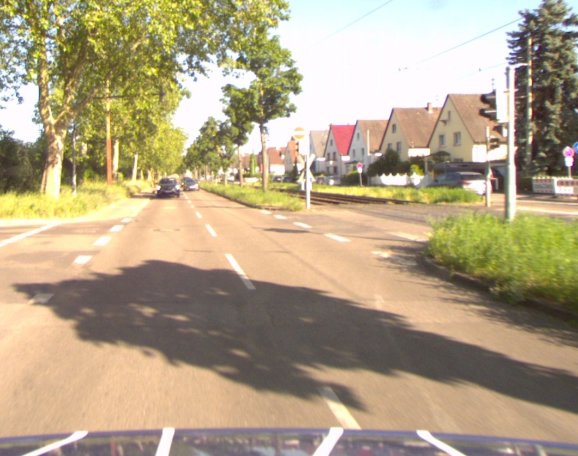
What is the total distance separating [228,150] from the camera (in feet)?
156

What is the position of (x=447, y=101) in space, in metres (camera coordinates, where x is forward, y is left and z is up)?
(59.96, -16.65, 14.23)

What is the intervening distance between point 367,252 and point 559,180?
2940 centimetres

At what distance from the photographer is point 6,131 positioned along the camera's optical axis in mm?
28312

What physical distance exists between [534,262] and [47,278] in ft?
22.5

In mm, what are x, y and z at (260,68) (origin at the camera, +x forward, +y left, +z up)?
(28789, 1833, 9312)

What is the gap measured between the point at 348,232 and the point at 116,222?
25.9ft

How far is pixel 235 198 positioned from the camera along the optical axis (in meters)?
32.7

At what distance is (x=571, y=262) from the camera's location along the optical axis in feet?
23.3

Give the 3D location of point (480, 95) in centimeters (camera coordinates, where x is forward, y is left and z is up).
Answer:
(5985, -1982, 1473)

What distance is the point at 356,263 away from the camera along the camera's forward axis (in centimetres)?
993

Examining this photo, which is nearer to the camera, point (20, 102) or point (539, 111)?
point (20, 102)

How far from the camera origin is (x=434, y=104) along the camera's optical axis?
72842 millimetres

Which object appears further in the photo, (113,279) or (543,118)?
(543,118)

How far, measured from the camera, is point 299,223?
697 inches

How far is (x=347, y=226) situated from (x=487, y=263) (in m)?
8.98

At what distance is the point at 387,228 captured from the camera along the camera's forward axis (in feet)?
52.7

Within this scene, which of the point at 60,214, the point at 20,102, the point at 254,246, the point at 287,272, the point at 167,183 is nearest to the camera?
the point at 287,272

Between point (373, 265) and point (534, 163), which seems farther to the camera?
point (534, 163)

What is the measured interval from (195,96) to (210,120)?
28.4 m

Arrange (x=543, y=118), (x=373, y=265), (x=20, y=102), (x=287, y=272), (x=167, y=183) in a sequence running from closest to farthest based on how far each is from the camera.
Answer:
(x=287, y=272) → (x=373, y=265) → (x=20, y=102) → (x=167, y=183) → (x=543, y=118)

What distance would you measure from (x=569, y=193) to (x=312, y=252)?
25266 millimetres

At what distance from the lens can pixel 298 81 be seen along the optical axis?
90.6ft
